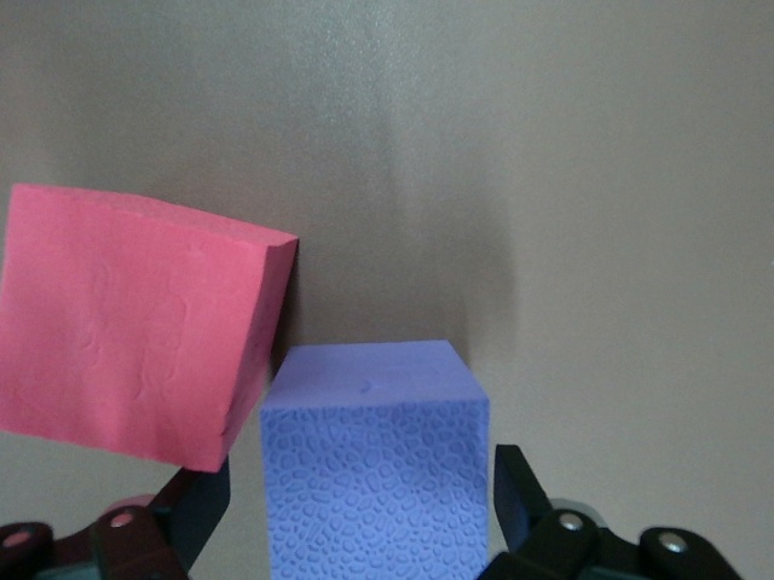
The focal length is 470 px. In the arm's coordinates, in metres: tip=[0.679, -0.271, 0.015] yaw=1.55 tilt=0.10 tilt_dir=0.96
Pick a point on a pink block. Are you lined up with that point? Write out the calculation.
Pink block: pixel (140, 302)
Spot straight below the gripper: (361, 472)
Offset right in the image: about -0.052 m
Offset up in the image: about 0.068 m
Image right, in the arm's axes = (cos(yaw), sin(yaw)) = (cos(1.55), sin(1.55)) = (0.021, 1.000)
Image up, in the arm's axes = (-sin(yaw), cos(yaw)) = (-1.000, 0.021)
Move = offset right * image right + offset up * image up = -0.052 * (0.021, 1.000) + 0.068 * (-1.000, 0.021) = (-0.069, -0.051) m
Target = tip + move = (0.679, -0.271) + (-0.069, -0.051) = (0.610, -0.322) m
Distance to move = sqrt((-0.069)^2 + (-0.051)^2) = 0.086 m
Lined up (within 0.02 m)? 0.086 >= 0.02, so no
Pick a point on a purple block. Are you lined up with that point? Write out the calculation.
Purple block: pixel (375, 429)
Spot straight below the gripper: (361, 472)
Offset right in the image: about 0.004 m
Offset up in the image: about 0.032 m
Image right, in the arm's axes = (cos(yaw), sin(yaw)) = (cos(1.55), sin(1.55)) = (0.021, 1.000)
Image up, in the arm's axes = (-sin(yaw), cos(yaw)) = (-1.000, 0.021)
Move = offset right * image right + offset up * image up = 0.004 * (0.021, 1.000) + 0.032 * (-1.000, 0.021) = (-0.032, 0.005) m
Target = tip + move = (0.679, -0.271) + (-0.032, 0.005) = (0.647, -0.266) m
Distance to move = sqrt((-0.032)^2 + 0.005^2) = 0.032 m
Lined up (within 0.02 m)? 0.032 >= 0.02, so no
